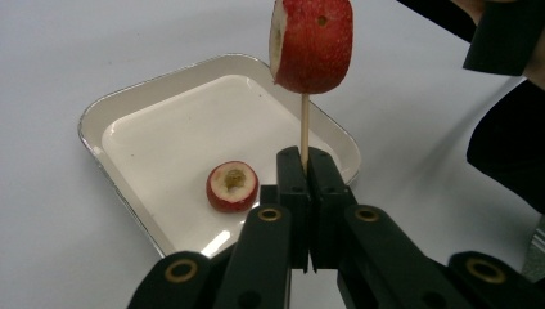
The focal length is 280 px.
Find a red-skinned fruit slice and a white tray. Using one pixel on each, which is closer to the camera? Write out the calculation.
Red-skinned fruit slice: pixel (232, 182), depth: about 16.8 cm
White tray: pixel (208, 115), depth: about 21.7 cm
Comparison: 16.8 < 21.7
Closer: red-skinned fruit slice
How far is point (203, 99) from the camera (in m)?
0.226
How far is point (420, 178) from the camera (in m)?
0.225
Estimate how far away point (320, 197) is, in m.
0.076
